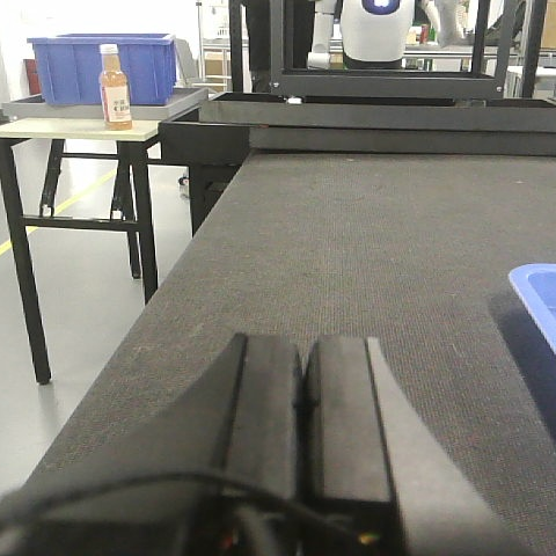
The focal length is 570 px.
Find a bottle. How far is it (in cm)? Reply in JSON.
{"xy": [115, 87], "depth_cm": 118.3}
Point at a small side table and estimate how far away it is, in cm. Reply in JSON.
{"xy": [68, 130], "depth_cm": 126.0}
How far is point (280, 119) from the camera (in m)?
0.92
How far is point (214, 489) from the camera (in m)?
0.07
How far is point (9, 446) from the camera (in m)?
1.51
